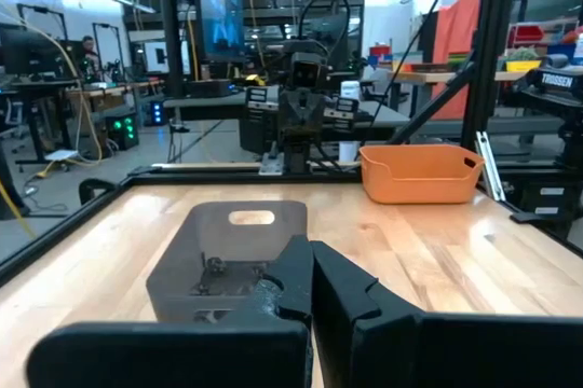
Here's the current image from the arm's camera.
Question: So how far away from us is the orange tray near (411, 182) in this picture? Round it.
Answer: 61 cm

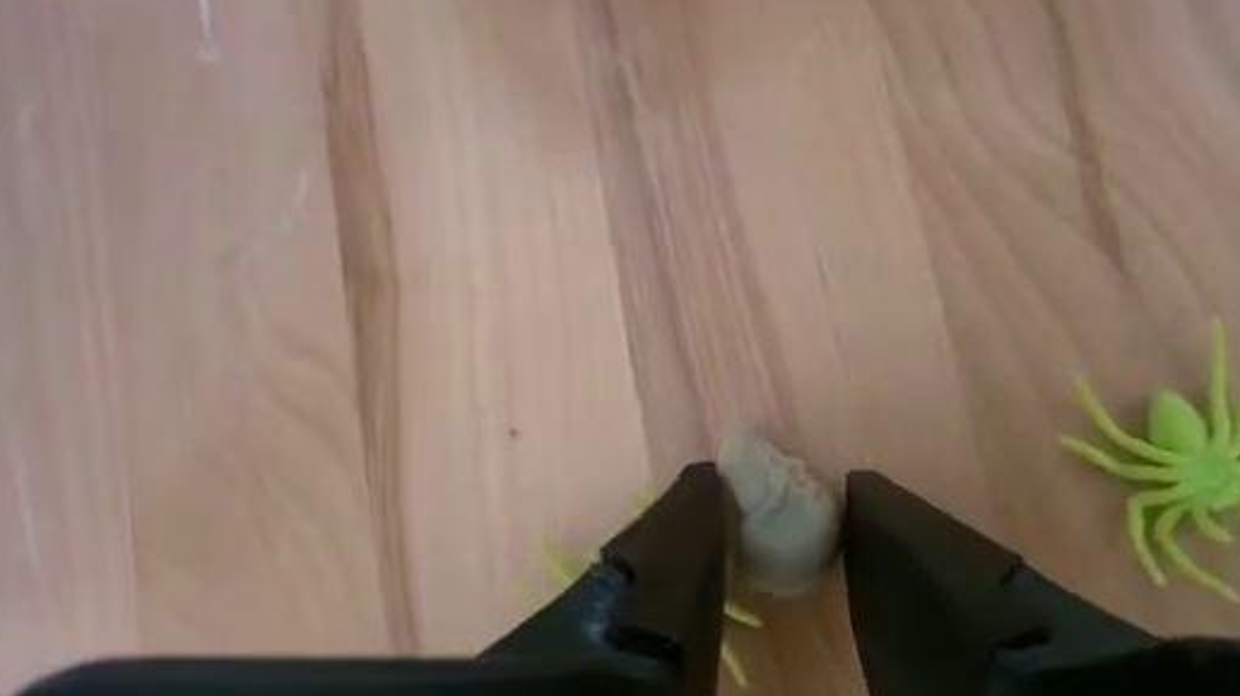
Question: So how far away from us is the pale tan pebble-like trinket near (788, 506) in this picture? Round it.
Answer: 10 cm

